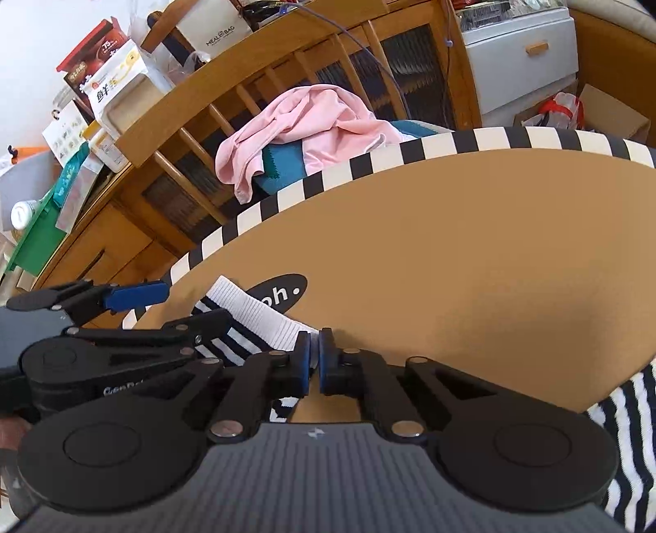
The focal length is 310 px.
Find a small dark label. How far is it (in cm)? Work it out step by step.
Pixel: (281, 291)
Edges: (268, 304), (285, 274)
Size in the image = sqrt((285 - 268)^2 + (304 - 274)^2) = 34 px
Actual size ≈ 2.4 cm
Depth = focal length * actual size / size in the image = 310 * 2.4 / 34 = 21.9 cm
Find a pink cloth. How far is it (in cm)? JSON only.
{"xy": [335, 126], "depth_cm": 39.8}
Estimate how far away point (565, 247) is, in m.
0.125
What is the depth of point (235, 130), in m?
0.474
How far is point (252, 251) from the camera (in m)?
0.243
